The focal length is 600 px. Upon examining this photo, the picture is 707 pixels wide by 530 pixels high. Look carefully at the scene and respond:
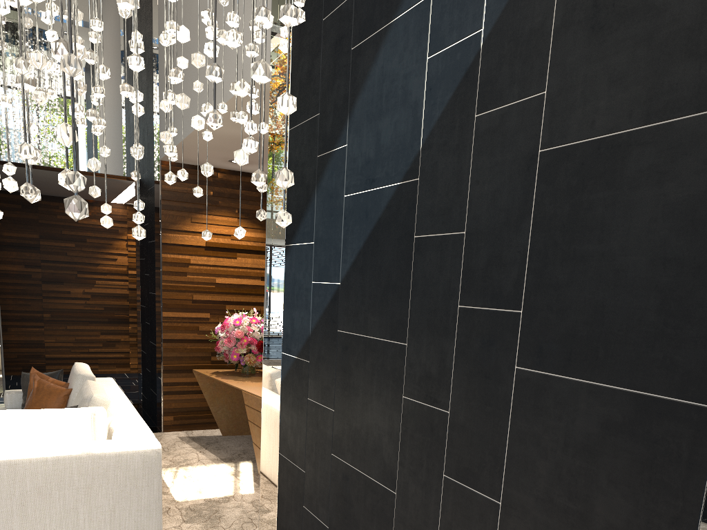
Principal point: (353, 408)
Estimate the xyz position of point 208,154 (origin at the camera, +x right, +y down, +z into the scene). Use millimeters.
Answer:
(-1346, -2355, 5539)

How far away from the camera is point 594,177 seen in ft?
4.53

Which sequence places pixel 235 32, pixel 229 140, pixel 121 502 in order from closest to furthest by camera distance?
1. pixel 235 32
2. pixel 121 502
3. pixel 229 140

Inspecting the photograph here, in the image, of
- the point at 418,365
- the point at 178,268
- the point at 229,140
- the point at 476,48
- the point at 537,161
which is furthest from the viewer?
the point at 178,268

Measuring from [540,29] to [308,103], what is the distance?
4.90ft

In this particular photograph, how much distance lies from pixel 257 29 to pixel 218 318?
4.99 metres

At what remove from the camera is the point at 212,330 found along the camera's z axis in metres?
6.50

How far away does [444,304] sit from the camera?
1.90 metres

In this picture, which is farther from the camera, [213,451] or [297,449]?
[213,451]

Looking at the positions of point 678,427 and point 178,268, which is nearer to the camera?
point 678,427

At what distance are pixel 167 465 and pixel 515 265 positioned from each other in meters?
4.38

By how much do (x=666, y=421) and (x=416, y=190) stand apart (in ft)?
3.84

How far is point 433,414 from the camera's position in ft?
6.52

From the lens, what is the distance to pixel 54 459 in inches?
129

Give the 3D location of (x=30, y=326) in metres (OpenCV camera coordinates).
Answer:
(-5.13, -1.29, 9.45)

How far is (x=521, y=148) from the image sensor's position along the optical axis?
158 cm

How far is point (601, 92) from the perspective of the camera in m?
1.35

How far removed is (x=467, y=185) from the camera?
5.84 feet

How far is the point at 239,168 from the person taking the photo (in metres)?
6.14

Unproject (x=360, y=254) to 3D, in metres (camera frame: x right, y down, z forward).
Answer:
(0.03, -0.61, 2.38)

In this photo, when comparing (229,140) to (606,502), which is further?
(229,140)

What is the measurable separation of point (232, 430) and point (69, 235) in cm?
528

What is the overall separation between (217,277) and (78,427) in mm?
3271
